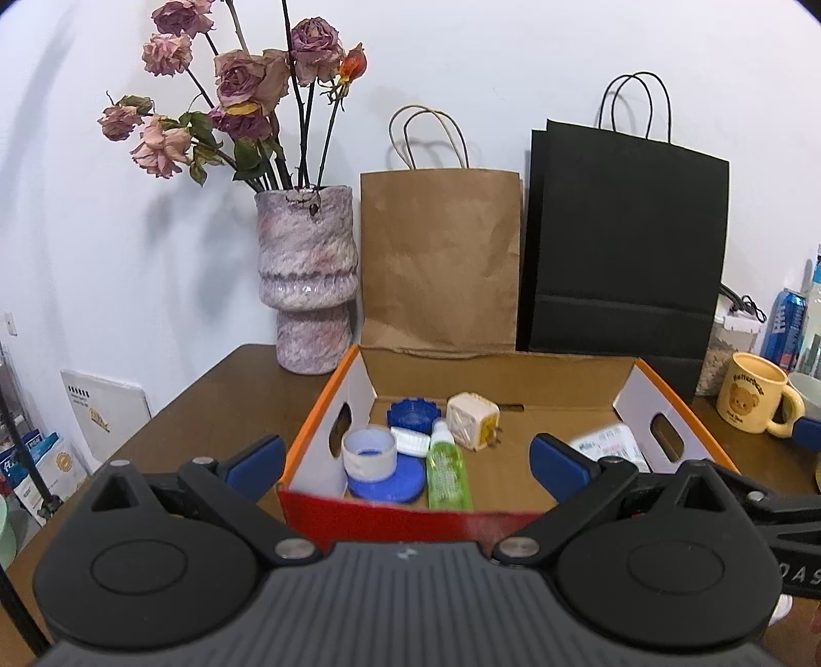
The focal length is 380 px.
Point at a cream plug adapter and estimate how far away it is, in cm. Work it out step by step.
Location: (472, 421)
Endpoints: (471, 450), (473, 392)
Size in the image = √((473 - 471)² + (450 - 392)²) = 58 px
Real size ≈ 5.7 cm
Depth = focal length · real size / size in the image = 380 · 5.7 / 58 = 37.3 cm
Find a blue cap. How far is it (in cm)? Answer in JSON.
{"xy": [413, 411], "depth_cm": 38.4}
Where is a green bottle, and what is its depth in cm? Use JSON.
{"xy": [449, 472], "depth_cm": 28.7}
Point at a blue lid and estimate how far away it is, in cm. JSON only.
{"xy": [395, 485], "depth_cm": 29.1}
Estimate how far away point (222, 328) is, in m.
0.63
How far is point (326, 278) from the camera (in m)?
0.45
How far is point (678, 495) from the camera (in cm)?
6.9
